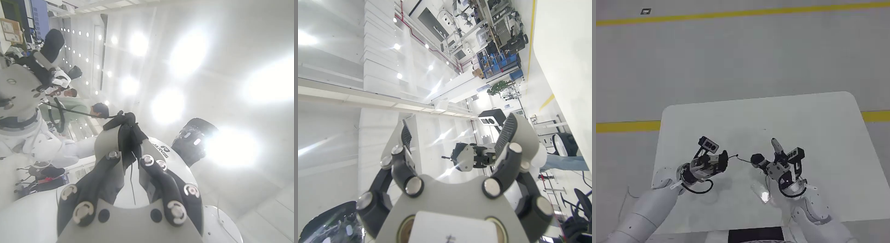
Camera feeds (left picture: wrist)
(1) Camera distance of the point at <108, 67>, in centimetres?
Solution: Roughly 557.1 centimetres from the viewpoint.
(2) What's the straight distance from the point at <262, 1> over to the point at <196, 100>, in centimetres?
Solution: I'd say 192.9 centimetres.
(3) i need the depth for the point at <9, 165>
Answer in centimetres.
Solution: Around 209.4 centimetres.
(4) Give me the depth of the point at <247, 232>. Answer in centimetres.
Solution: The camera is 304.2 centimetres from the point at <247, 232>.
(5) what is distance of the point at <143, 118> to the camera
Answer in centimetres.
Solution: Roughly 483.6 centimetres.
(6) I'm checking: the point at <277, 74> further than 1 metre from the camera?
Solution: Yep
